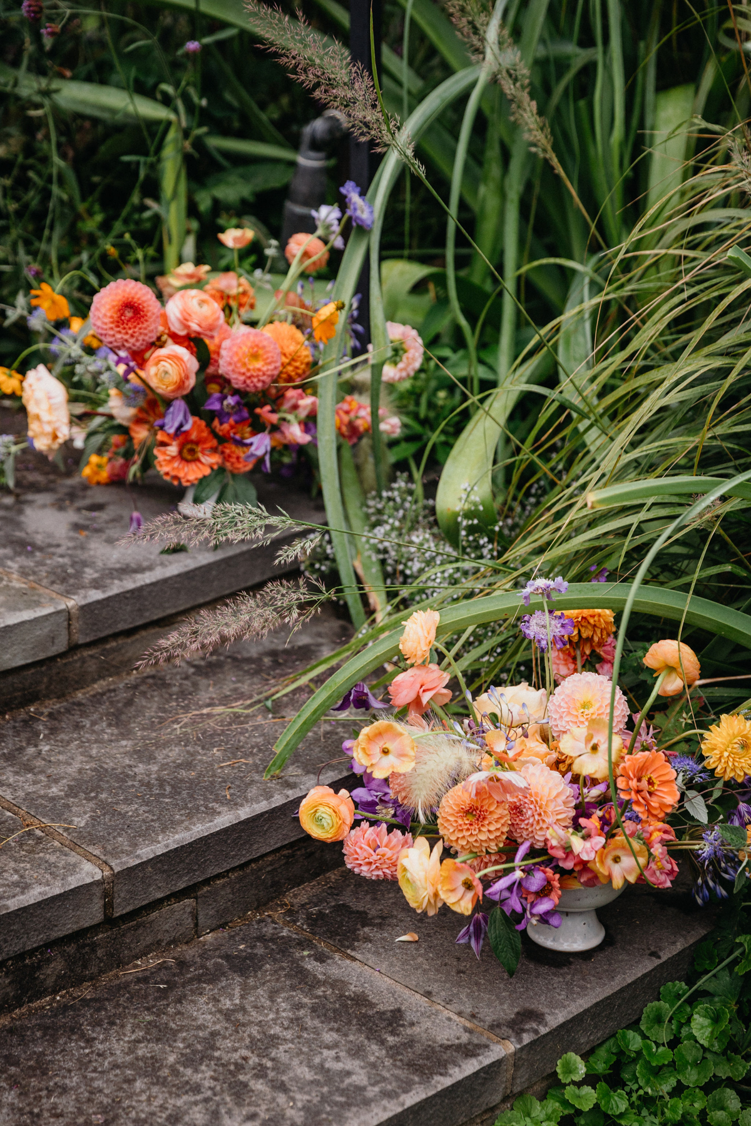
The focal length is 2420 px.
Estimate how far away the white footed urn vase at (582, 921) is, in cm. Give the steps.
Edge pixels: (525, 930), (626, 882)
Physical span ≈ 11.1 cm
Span in pixels = sqrt((626 - 525)^2 + (930 - 882)^2) = 112 px
Depth = focal length * physical span / span in pixels = 2420 * 11.1 / 112 = 239.8 cm
